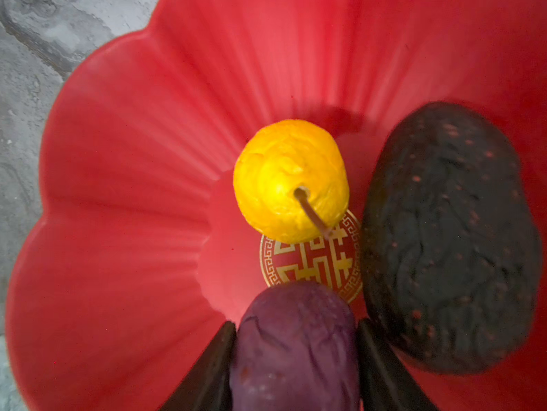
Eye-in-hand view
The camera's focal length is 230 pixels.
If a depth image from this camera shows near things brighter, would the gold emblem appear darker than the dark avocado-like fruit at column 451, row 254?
yes
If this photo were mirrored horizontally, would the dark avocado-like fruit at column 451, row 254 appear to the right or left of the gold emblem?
left
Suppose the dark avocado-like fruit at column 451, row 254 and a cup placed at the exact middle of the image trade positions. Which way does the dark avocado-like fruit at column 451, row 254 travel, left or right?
left
